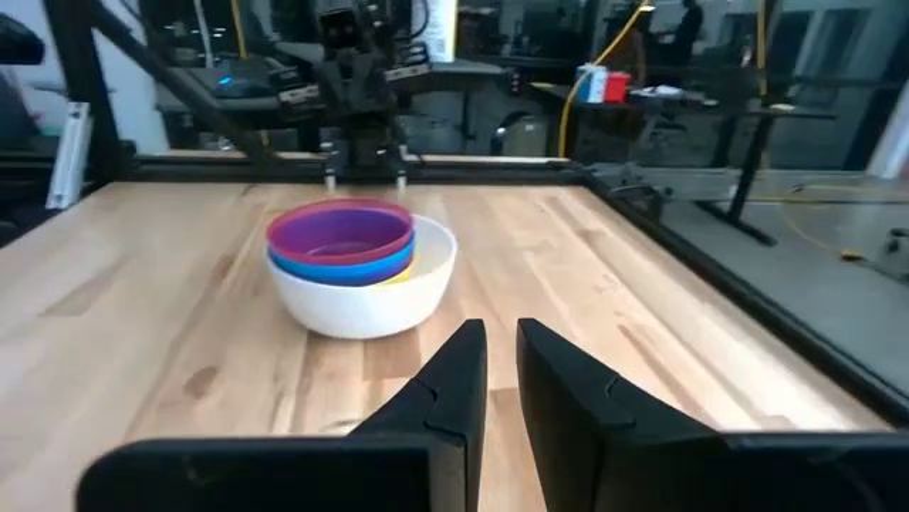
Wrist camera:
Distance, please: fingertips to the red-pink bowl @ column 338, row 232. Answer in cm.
Roughly 34.5 cm.
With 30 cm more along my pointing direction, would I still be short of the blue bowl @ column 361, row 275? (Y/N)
N.
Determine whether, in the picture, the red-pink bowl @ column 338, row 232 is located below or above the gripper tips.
Above.
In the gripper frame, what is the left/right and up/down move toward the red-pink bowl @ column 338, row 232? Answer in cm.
12.6 cm left, then 7.3 cm down.
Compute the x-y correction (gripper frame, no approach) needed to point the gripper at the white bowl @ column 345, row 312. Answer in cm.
9.5 cm left, then 9.8 cm down.
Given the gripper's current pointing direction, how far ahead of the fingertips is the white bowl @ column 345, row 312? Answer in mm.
Roughly 202 mm.
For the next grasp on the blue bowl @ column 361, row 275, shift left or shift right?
Left.
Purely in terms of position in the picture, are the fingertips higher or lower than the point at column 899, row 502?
Higher.
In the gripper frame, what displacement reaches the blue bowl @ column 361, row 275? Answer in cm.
8.4 cm left, then 7.4 cm down, then 21.3 cm forward.
